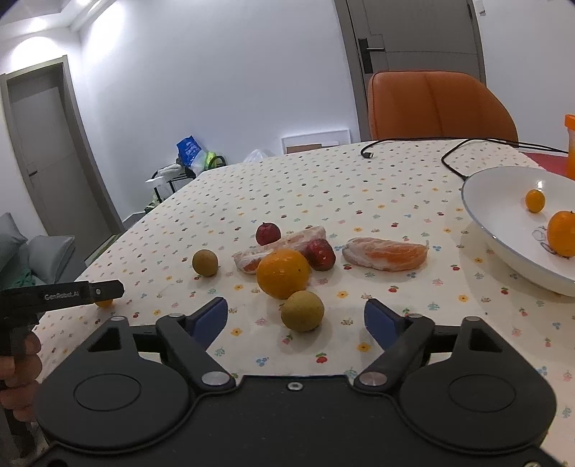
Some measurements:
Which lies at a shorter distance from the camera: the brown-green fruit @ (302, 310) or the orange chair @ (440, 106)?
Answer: brown-green fruit
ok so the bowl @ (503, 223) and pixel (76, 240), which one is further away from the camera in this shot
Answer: pixel (76, 240)
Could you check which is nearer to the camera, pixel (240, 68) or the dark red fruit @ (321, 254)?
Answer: dark red fruit @ (321, 254)
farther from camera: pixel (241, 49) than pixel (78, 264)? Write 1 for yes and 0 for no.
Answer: 1
